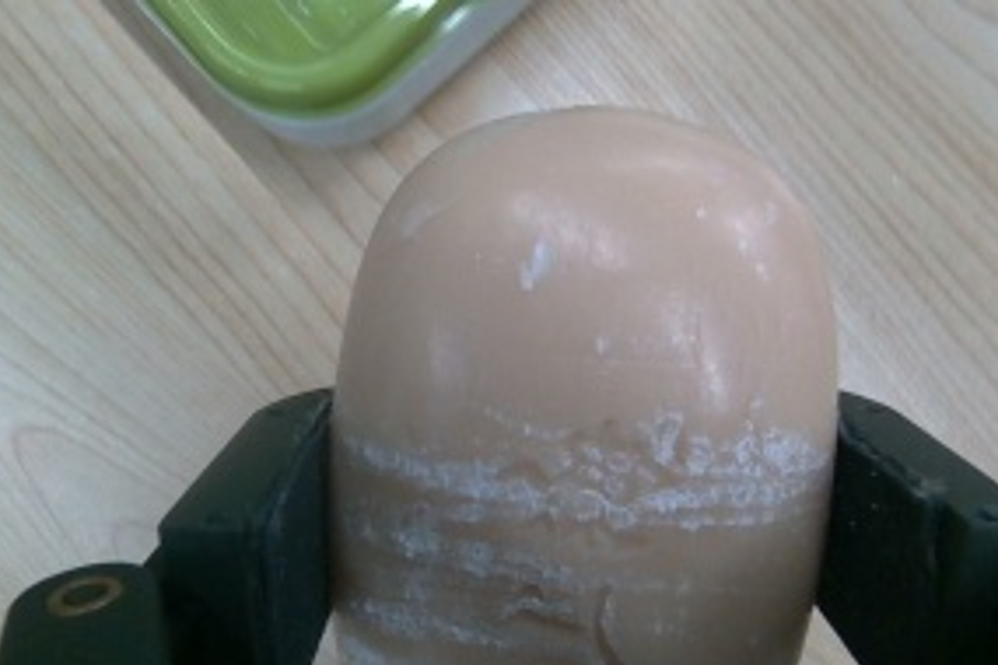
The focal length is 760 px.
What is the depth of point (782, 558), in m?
0.083
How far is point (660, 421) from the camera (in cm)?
7.6
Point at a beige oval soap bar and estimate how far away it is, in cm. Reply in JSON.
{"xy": [583, 393], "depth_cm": 7.5}
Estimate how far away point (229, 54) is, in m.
0.133
